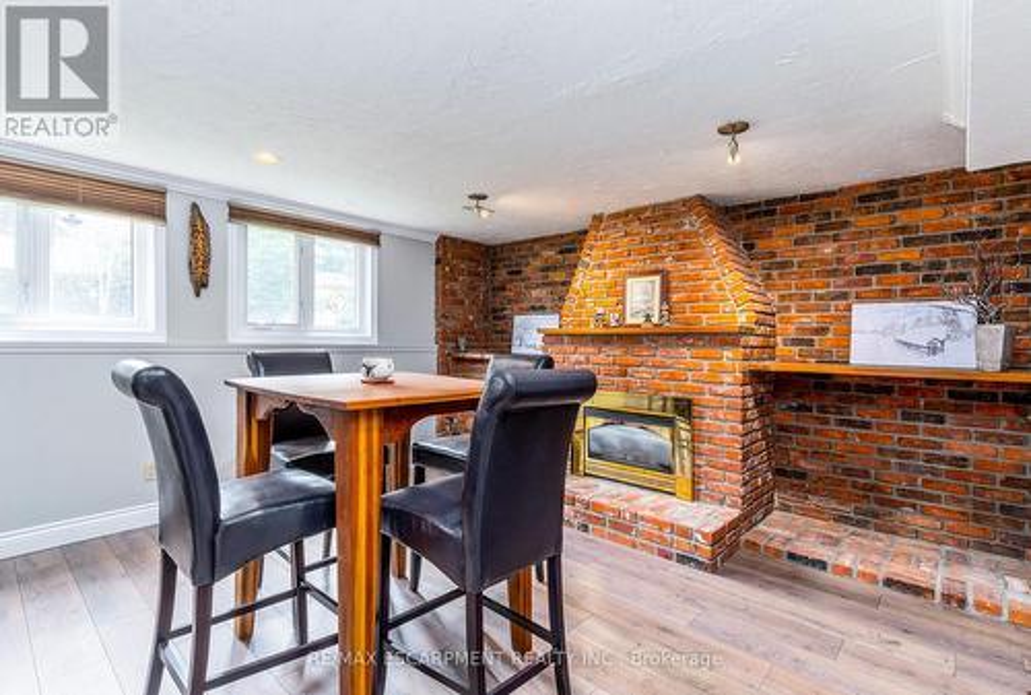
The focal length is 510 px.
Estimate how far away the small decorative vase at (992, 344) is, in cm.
239.6
